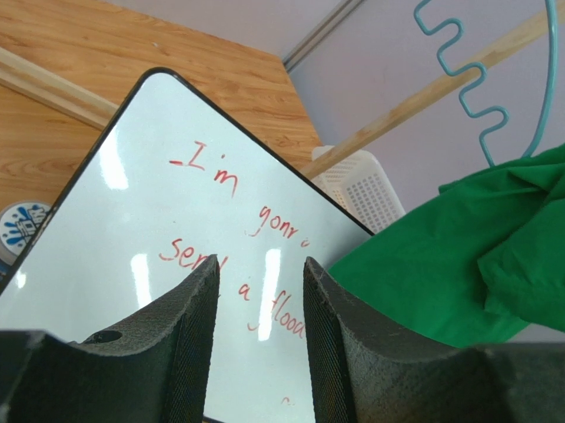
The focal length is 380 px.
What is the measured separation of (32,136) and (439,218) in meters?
0.48

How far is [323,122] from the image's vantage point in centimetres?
102.3

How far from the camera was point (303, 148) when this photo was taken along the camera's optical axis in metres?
0.90

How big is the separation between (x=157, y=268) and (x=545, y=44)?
78.3 centimetres

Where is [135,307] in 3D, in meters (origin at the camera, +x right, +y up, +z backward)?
(-0.144, -0.094, -0.364)

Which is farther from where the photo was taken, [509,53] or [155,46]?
[155,46]

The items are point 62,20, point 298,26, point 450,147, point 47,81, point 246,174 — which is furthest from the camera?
point 298,26

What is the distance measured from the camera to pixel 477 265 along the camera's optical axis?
37.4 centimetres

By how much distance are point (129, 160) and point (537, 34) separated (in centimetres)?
45.1

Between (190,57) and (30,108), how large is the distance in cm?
36.5

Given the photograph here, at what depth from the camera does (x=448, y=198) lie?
39.2 cm

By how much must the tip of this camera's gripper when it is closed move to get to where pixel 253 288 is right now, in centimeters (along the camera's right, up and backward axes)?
(-2.5, -6.8, -28.6)

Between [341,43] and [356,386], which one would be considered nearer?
[356,386]

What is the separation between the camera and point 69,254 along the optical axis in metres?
0.33

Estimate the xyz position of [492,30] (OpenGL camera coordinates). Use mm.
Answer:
(411, 355, -767)

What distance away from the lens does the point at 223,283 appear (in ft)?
1.36

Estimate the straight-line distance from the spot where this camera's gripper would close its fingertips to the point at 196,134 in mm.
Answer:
264

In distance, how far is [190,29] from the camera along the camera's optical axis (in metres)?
0.80

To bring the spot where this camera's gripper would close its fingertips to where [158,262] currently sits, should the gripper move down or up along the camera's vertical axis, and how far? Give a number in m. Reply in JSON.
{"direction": "down", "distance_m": 0.031}

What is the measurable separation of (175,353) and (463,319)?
1.244 feet

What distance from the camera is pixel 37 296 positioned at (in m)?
0.32

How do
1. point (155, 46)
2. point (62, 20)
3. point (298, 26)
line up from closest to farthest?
point (62, 20)
point (155, 46)
point (298, 26)

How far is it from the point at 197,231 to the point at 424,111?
665 millimetres

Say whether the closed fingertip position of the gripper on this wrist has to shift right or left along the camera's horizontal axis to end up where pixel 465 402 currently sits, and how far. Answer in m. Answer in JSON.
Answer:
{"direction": "right", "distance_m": 0.026}

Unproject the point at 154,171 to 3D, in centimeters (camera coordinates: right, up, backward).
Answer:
(-12.4, 3.8, -36.2)

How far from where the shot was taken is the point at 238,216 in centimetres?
41.5

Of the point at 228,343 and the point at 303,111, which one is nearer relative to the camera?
the point at 228,343
